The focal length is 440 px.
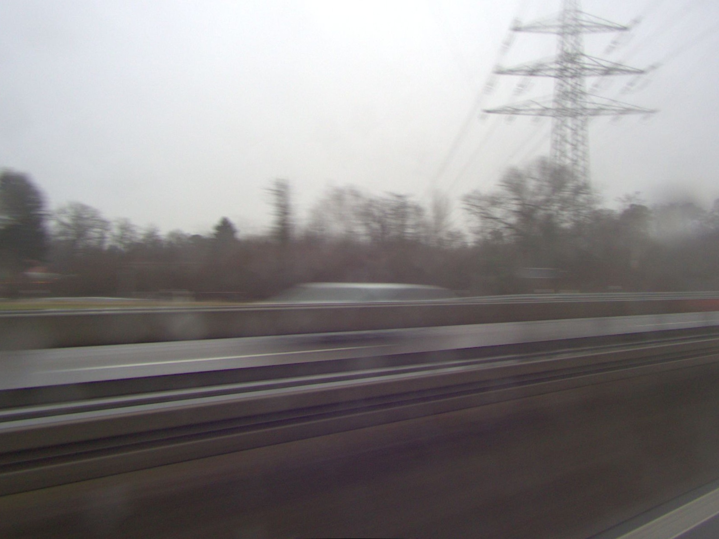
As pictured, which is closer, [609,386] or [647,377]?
[609,386]

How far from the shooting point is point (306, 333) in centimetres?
302

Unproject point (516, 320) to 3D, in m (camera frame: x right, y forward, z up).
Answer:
(1.48, 4.19, -0.46)

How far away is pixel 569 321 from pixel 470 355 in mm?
1274

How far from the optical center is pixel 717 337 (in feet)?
19.5

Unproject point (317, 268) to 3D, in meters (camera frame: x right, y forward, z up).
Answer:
(-4.37, 45.84, 0.13)

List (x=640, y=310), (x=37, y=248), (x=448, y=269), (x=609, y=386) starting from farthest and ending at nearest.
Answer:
1. (x=37, y=248)
2. (x=448, y=269)
3. (x=609, y=386)
4. (x=640, y=310)

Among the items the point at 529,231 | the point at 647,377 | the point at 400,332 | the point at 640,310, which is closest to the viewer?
the point at 400,332

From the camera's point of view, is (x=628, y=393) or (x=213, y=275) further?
(x=213, y=275)

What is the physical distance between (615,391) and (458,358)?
283 cm

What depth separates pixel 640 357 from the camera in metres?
5.07

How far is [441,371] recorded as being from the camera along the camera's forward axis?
3.63m

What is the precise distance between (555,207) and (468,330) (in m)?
53.4

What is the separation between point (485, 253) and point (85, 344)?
48.7 metres

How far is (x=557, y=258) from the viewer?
54545mm

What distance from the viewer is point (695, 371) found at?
7225 millimetres

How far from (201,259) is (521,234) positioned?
4164 cm

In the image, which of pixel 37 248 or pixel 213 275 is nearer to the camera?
pixel 213 275

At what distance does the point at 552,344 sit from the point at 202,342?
4.21 m

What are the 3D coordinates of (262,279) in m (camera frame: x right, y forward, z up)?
(-10.33, 47.10, -1.02)

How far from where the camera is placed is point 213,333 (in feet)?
9.14

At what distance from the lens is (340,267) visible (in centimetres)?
4805

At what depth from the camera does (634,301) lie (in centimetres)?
534
